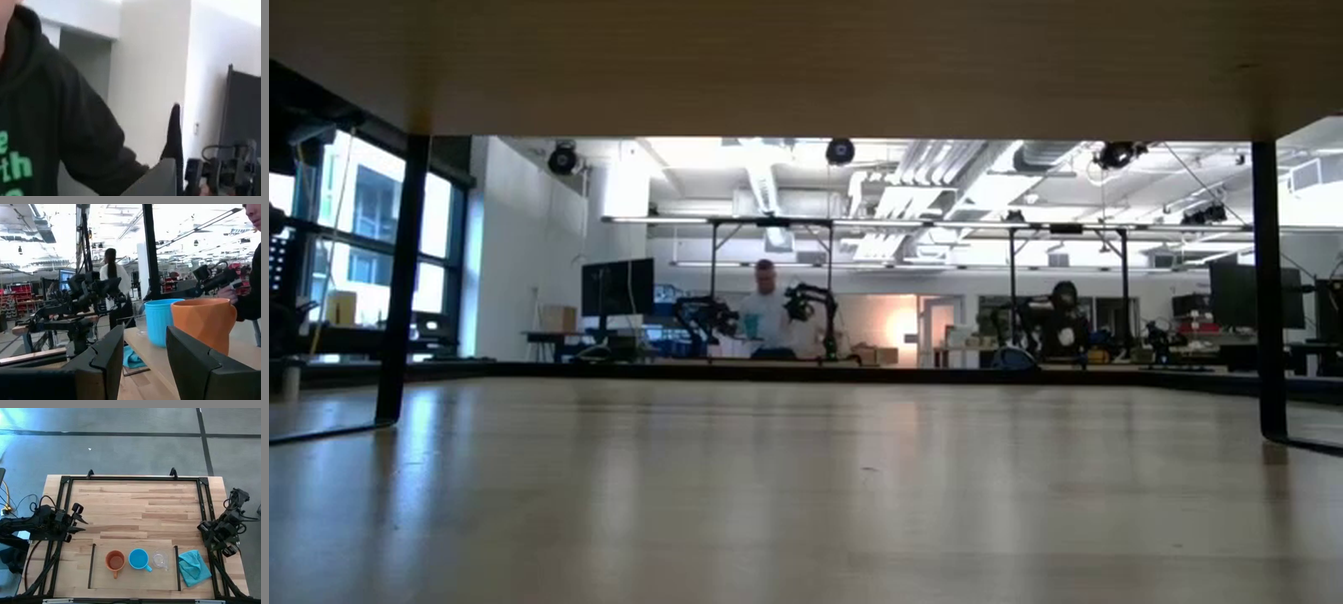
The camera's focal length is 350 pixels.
Would you say the point at 241,33 sits under 610 centimeters away from the camera? (yes/no)
Yes
Camera-wise, the point at 198,30 or the point at 93,8, which is closer?
point at 198,30
Estimate the true distance between the point at 241,33 and the point at 239,30. (Unit: centimeters)
5
Checking: how far is the point at 162,137 from my camera right now in centimeters?
342
Compute the depth of the point at 130,111 in camera coordinates. (Unit: centimeters)
374
